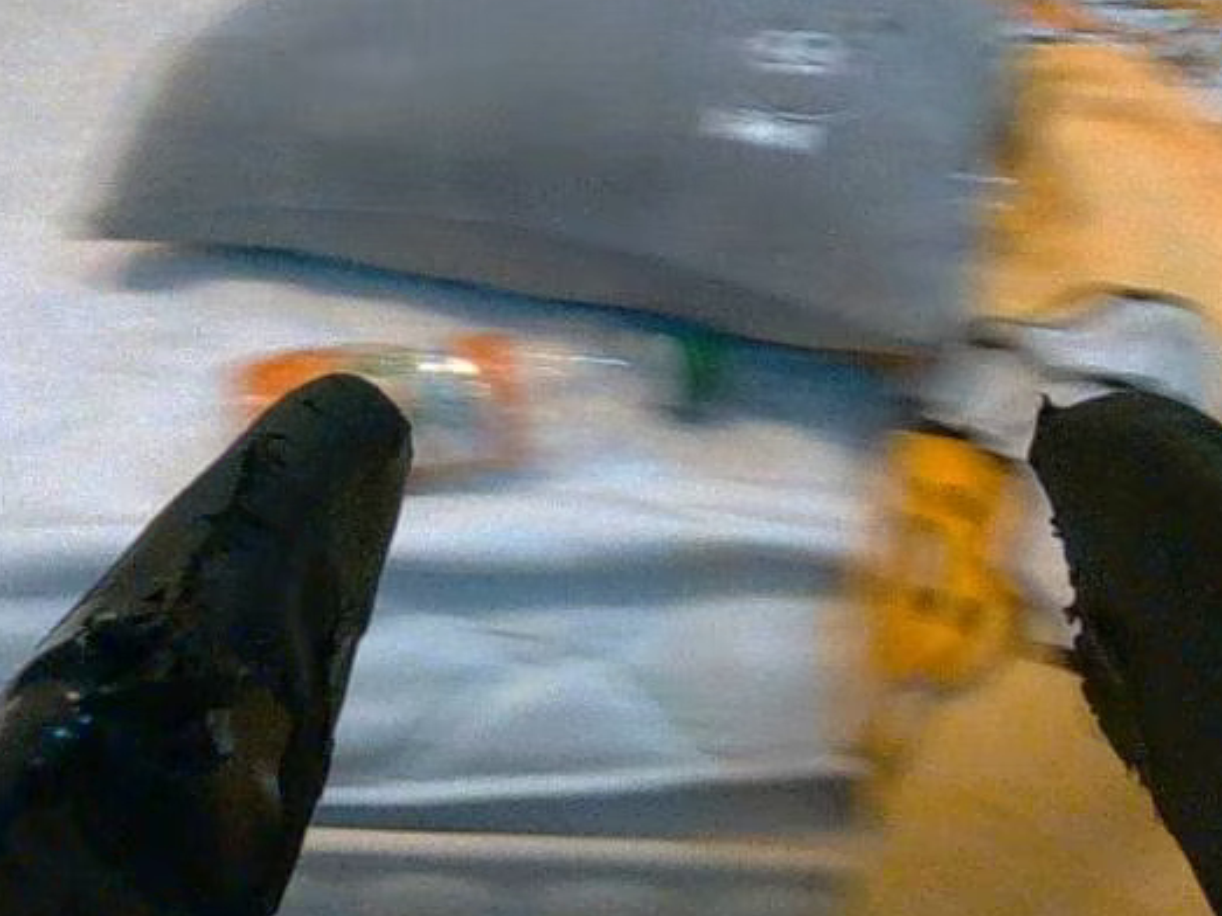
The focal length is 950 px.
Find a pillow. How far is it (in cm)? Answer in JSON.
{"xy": [683, 118], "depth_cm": 35.2}
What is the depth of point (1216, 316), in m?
0.332
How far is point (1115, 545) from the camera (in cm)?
8.8
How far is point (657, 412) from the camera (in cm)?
39.3
